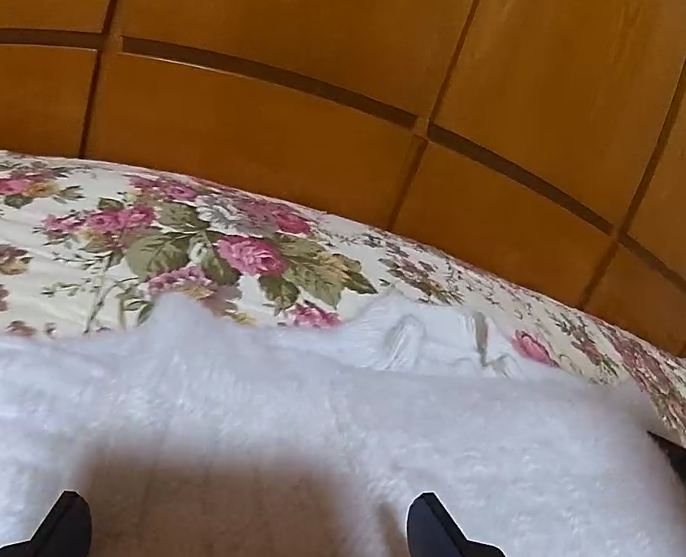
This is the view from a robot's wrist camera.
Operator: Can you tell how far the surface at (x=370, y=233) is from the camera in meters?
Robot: 0.500 m
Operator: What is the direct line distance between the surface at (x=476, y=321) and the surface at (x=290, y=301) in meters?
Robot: 0.135 m
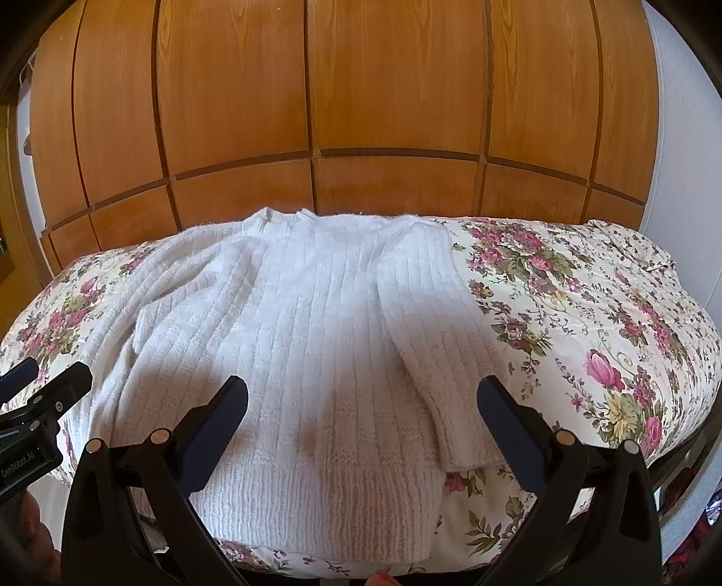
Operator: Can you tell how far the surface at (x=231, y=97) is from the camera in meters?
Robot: 0.424 m
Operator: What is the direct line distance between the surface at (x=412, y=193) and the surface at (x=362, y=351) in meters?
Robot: 0.463 m
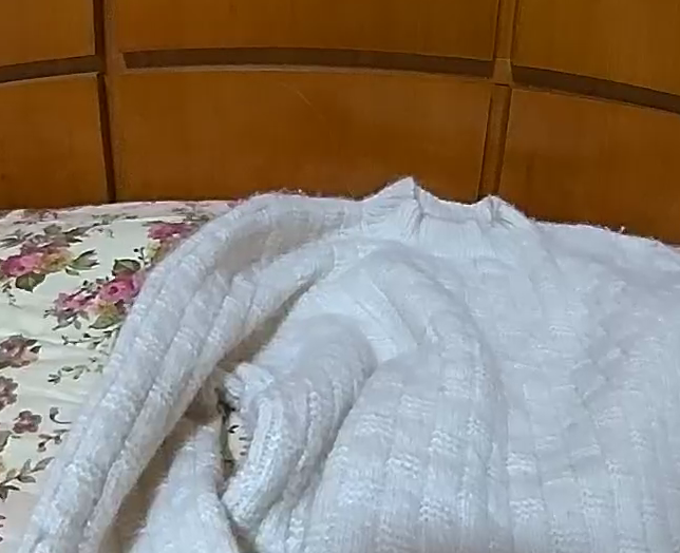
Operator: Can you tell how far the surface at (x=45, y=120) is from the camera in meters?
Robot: 0.622 m
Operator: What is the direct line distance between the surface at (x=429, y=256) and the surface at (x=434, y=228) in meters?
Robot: 0.041 m
